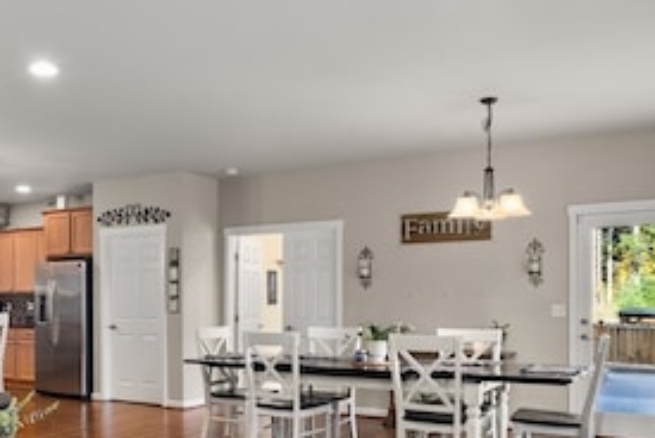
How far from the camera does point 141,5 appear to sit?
3690 millimetres

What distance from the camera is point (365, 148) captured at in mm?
7184

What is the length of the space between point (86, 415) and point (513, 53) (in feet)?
17.7

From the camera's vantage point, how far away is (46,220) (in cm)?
905

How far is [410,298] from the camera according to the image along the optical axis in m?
7.45

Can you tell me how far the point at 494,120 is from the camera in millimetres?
6228

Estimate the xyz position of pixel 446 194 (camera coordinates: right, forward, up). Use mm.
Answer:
(1128, 7391, 212)

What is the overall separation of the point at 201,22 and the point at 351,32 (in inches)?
32.7

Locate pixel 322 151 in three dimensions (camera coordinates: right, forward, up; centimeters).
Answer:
(-8, 723, 64)

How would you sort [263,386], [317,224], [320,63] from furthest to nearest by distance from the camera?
[317,224] > [263,386] > [320,63]

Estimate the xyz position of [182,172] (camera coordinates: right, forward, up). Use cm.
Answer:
(-166, 806, 51)

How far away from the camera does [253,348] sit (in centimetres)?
540

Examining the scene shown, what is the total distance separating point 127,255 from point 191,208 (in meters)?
1.04

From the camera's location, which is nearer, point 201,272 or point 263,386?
point 263,386

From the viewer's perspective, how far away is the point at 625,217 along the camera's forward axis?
672 cm

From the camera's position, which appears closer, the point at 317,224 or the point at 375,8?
the point at 375,8

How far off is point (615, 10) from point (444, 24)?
0.84 metres

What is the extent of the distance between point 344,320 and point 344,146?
1.89 meters

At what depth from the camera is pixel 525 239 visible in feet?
23.1

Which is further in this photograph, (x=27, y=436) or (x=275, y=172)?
(x=275, y=172)

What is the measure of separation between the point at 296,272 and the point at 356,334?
6.16 feet

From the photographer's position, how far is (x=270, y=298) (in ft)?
30.3

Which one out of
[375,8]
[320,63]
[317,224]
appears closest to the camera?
[375,8]
